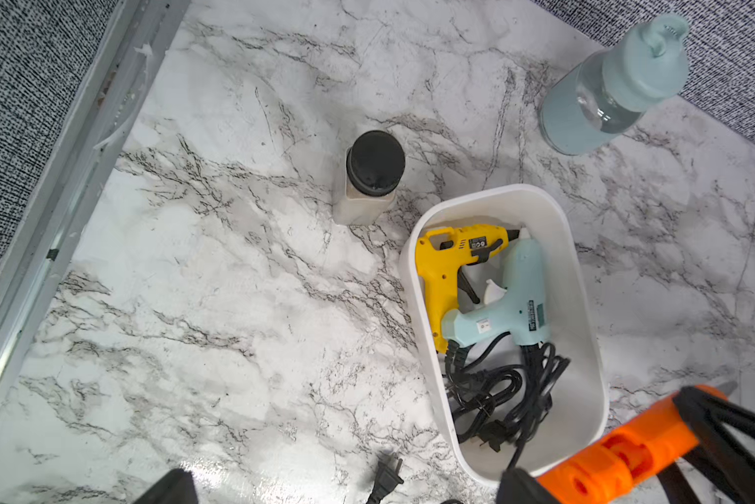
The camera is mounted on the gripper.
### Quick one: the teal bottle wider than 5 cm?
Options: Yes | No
Yes

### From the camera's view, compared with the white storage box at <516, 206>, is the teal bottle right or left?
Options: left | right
right

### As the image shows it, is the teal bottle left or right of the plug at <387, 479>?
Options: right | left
right

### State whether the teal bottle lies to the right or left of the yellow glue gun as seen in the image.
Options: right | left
right

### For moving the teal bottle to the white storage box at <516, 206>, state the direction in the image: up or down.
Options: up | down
down

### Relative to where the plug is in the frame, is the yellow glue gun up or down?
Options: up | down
up

